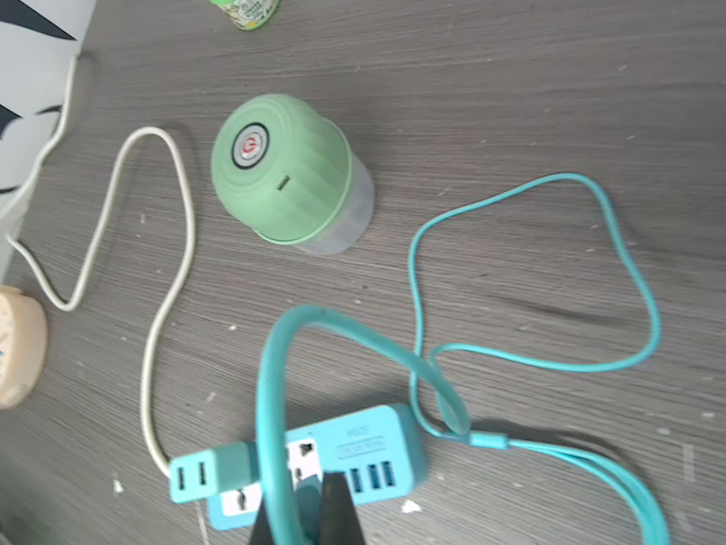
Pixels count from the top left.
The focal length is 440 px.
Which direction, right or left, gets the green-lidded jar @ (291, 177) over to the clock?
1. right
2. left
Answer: 2
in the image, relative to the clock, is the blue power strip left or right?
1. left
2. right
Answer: 2
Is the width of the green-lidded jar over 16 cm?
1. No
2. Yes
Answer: 1
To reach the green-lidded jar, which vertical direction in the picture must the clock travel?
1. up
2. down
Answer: 1
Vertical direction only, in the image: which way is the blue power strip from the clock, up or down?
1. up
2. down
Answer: 2
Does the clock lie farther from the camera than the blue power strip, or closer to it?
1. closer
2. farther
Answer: 2
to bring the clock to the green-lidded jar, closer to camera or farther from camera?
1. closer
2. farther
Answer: 1
